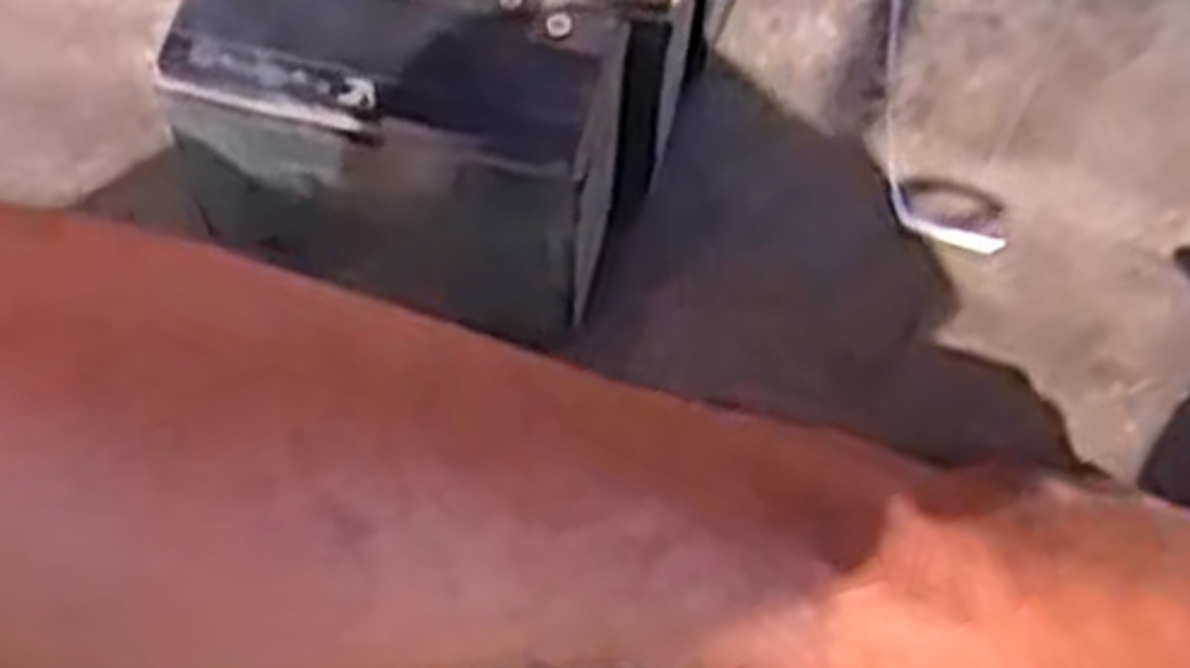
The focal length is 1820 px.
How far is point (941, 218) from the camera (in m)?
0.840
